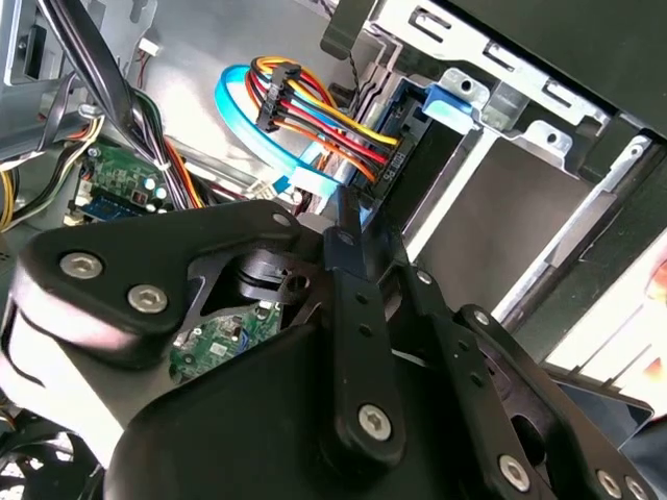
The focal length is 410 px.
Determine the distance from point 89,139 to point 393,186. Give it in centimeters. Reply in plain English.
That's roughly 22.0 cm.
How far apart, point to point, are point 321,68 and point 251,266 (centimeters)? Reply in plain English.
Roughly 21.5 cm.
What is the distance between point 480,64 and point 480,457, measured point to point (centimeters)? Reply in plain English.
I get 10.6 cm.
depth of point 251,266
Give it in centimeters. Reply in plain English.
That's 10.3 cm.
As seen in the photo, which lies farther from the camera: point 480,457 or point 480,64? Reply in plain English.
The farther one is point 480,64.
